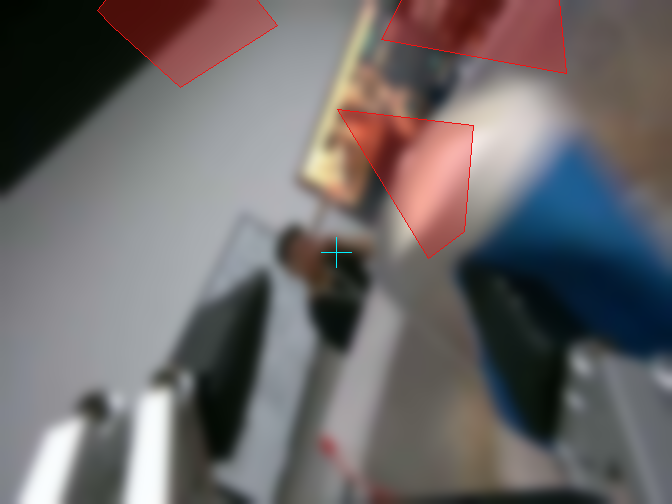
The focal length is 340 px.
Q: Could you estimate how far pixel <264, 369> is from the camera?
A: around 7.7 feet
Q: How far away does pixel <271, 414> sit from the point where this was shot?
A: around 7.4 feet
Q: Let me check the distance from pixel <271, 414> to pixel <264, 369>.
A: around 0.7 feet
